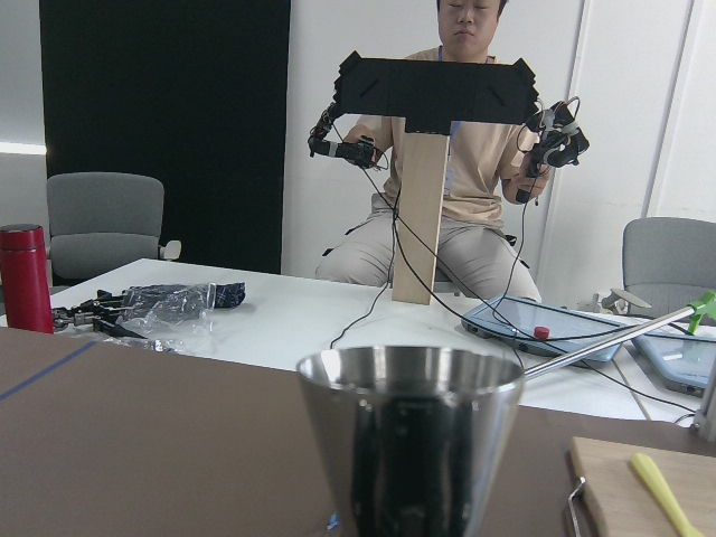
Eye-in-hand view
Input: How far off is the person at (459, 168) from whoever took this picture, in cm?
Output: 161.8
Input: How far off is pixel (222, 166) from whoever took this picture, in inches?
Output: 96.2
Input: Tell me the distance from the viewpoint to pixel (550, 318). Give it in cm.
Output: 111.5
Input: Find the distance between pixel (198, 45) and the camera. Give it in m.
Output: 2.323
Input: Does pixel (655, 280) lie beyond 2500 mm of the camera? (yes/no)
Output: no
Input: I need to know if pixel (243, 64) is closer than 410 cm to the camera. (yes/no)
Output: yes
